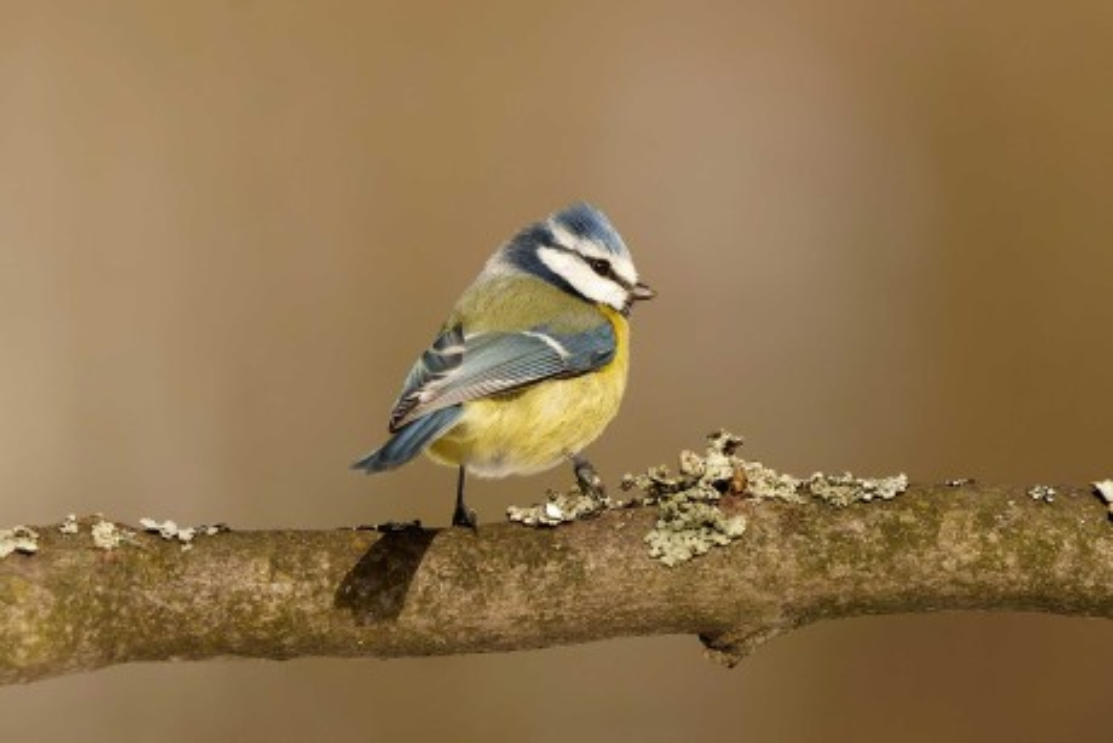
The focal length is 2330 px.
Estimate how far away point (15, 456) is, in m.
0.794
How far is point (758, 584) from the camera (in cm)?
56.1
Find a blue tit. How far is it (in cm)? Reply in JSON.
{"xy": [523, 359], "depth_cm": 64.9}
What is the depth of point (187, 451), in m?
0.798
